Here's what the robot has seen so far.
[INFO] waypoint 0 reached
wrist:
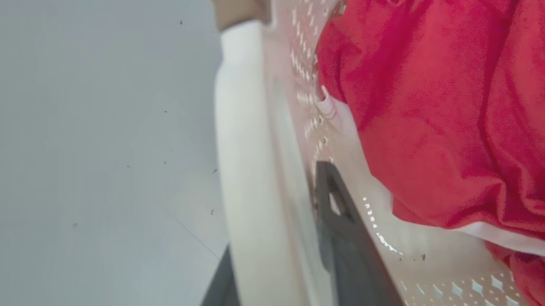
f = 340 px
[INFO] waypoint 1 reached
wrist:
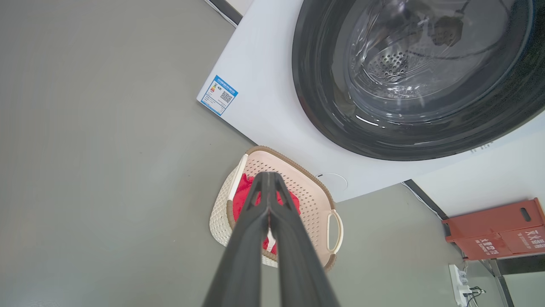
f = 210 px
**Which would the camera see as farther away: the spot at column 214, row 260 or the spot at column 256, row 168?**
The spot at column 256, row 168 is the farther one.

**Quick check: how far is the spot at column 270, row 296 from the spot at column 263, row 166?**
It's about 30.2 centimetres.

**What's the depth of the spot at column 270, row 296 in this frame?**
46.9 centimetres.

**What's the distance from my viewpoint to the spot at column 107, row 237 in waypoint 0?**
22.1 centimetres or so.

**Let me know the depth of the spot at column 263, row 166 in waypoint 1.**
54.6 centimetres, roughly.

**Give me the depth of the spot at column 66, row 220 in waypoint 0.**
The depth is 22.2 centimetres.

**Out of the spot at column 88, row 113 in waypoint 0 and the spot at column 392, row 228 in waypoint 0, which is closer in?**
Going with the spot at column 392, row 228 in waypoint 0.

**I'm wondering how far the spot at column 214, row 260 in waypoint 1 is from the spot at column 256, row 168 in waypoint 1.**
My estimate is 23.3 centimetres.

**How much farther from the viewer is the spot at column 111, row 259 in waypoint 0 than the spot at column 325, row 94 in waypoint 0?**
I'd say 5.9 centimetres.

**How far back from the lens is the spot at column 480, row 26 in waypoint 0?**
Around 14.5 centimetres.

